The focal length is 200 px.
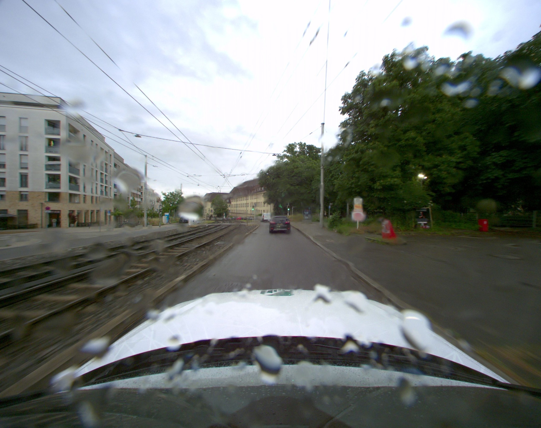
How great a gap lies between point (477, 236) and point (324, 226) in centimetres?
1107

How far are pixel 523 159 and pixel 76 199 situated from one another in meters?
57.5

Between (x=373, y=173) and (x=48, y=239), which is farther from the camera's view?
(x=48, y=239)

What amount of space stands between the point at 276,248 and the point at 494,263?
6.96 meters

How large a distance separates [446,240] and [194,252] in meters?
11.8

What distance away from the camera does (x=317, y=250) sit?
8.47 m

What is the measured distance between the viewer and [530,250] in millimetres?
7290

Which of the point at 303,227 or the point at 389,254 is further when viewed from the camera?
the point at 303,227

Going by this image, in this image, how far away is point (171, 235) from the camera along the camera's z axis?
16741mm

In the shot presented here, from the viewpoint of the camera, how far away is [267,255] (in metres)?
7.38

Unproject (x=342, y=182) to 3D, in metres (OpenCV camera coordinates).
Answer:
(6.16, -2.71, 18.30)

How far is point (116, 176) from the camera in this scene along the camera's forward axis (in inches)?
2351

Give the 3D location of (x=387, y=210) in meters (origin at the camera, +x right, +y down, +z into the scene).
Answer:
(7.94, -0.14, 14.13)

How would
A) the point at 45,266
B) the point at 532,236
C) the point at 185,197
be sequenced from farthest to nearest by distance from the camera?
the point at 185,197 > the point at 532,236 > the point at 45,266

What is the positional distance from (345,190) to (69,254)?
1698 centimetres

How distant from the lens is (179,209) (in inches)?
2367

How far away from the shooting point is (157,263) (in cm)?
680

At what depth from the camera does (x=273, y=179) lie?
5664 centimetres

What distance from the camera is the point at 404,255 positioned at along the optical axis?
697 cm

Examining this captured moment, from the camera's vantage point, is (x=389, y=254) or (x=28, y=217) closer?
(x=389, y=254)

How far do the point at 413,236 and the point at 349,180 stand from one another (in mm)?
6019

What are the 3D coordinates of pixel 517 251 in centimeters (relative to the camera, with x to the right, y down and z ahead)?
(863, 136, 719)

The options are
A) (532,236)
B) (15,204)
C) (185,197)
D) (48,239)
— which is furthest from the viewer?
(185,197)
